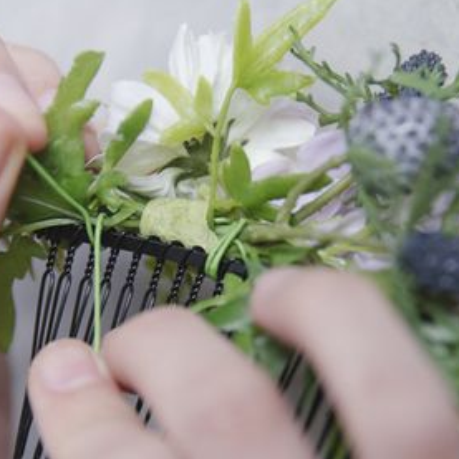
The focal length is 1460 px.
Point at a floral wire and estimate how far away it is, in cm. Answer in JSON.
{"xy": [96, 285], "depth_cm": 27.4}
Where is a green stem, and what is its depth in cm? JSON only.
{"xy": [217, 153], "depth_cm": 27.8}
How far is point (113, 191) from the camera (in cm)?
28.6
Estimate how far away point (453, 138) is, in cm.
22.9
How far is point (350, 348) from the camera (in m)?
0.200
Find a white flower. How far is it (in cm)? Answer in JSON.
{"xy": [244, 115], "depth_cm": 29.1}
